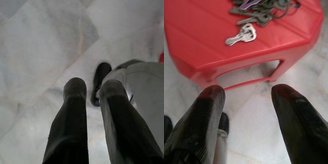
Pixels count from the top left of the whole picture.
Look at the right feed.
Find the depth of point (174, 32). Answer in m.
0.218
What is the distance between the camera and the keys located at (263, 6)? Answer in m.
0.219
Am I right that point (303, 72) is closer to the camera than point (292, 37), or not?
No
Looking at this photo, is point (240, 41) or point (320, 82) farther from where the picture was taken?
point (320, 82)
Estimate, in the real 3D scene, the distance from the keys located at (263, 6) to point (303, 72). Answer in m.
0.541
Say the depth of point (184, 95). Answer in m.
0.645
At what distance from the camera does point (316, 38) appear? Answer in m.
0.248
